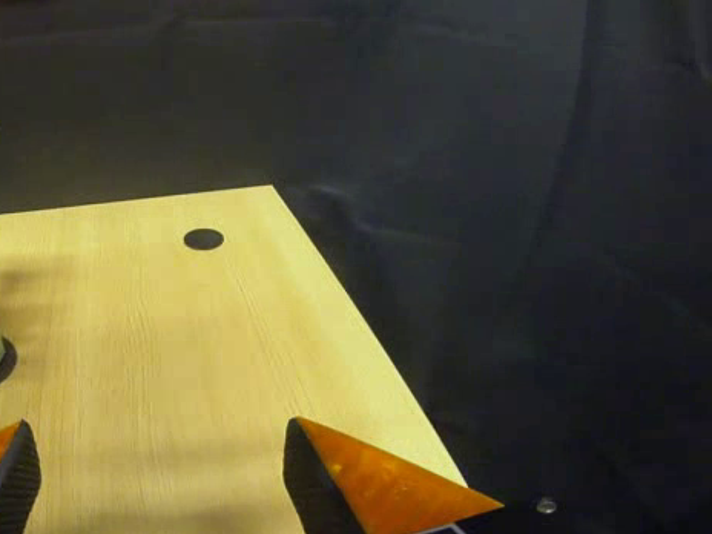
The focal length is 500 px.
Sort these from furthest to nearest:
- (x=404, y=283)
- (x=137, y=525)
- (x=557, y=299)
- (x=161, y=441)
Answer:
(x=404, y=283)
(x=557, y=299)
(x=161, y=441)
(x=137, y=525)

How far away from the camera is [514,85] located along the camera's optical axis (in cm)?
63.9

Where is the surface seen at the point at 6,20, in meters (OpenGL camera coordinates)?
(-0.394, 0.345, -0.411)

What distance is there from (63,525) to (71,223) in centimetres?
48.9

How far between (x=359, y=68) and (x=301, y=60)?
97mm

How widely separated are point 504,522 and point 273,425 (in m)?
0.32

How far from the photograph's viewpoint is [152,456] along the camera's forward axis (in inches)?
13.20

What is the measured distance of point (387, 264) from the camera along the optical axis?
0.91 metres

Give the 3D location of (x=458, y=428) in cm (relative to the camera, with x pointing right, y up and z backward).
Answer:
(23.2, -36.0, -94.3)

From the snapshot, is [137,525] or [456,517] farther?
[137,525]

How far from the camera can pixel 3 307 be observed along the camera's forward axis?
1.403 ft

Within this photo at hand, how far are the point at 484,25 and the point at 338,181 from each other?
0.38 meters

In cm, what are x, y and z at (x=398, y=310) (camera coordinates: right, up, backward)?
(8.4, -9.4, -94.5)

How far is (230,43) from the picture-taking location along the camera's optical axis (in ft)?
1.89

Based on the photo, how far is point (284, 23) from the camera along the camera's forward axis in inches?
23.25

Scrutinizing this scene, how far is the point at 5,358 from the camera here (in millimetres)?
367

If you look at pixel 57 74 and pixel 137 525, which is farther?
pixel 57 74

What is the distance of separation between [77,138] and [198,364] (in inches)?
15.89

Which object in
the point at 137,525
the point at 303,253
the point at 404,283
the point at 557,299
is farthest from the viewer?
the point at 404,283

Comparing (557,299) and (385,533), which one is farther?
(557,299)

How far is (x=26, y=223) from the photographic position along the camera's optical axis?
577 mm

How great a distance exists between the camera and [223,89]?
617 millimetres

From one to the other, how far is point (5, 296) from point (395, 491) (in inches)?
20.08
